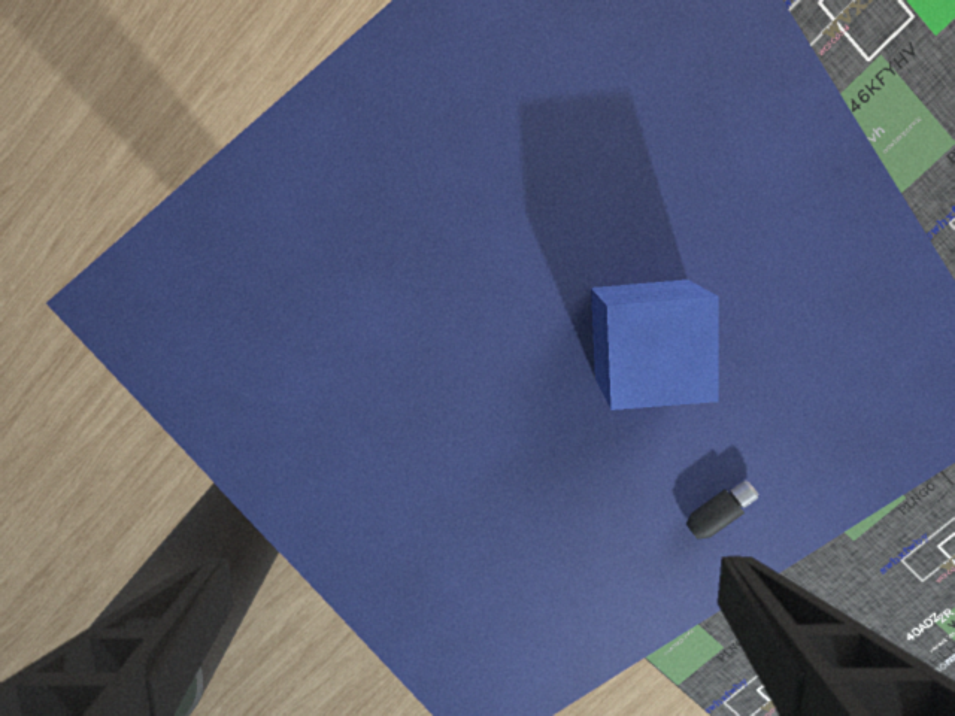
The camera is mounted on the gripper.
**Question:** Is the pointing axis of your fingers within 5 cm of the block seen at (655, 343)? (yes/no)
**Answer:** no

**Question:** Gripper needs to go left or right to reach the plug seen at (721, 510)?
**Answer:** right

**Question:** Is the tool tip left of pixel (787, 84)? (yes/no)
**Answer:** yes

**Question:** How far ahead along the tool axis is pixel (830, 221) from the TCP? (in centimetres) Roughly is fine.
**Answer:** 31 cm

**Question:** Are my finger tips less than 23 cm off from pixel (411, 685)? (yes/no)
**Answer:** no

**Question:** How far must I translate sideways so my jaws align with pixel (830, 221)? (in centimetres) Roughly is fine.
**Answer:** right by 21 cm

